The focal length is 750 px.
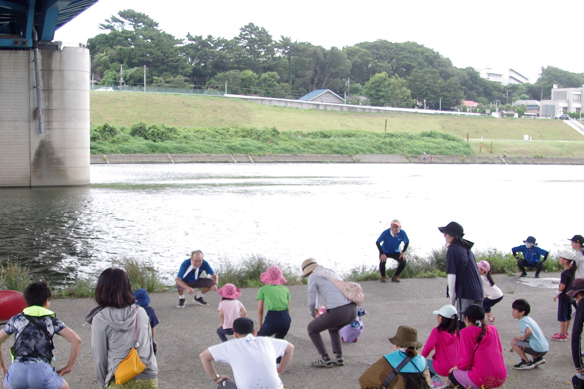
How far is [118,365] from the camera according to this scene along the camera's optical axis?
5317mm

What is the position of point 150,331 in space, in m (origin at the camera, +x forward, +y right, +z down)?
(5.68, -1.10, 1.06)

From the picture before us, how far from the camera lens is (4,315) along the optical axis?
10.9 metres

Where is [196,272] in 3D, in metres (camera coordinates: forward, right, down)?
(12.79, -1.65, 1.35)

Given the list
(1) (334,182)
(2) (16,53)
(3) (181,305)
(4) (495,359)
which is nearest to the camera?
(4) (495,359)

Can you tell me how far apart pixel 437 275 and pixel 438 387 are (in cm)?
926

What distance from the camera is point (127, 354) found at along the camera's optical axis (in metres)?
5.36

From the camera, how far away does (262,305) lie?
8.52 meters

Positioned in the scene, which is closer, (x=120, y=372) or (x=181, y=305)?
(x=120, y=372)

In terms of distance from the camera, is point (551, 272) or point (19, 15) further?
point (19, 15)

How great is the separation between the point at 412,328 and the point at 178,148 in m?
72.4

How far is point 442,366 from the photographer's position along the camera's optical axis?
24.6ft

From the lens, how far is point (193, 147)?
78.6 metres

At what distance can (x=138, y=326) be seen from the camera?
5422mm

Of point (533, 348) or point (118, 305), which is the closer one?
point (118, 305)

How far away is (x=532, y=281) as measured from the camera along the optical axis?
638 inches

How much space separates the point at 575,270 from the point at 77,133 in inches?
1454

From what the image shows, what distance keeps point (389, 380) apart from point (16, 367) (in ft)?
10.1

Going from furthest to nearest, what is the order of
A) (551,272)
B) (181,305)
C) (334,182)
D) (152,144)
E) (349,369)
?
(152,144), (334,182), (551,272), (181,305), (349,369)

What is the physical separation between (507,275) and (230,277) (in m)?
6.08

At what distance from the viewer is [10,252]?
21621 mm

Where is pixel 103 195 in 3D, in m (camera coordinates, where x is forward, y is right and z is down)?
(38.50, -9.83, 0.06)

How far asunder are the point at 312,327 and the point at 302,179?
47.1 meters
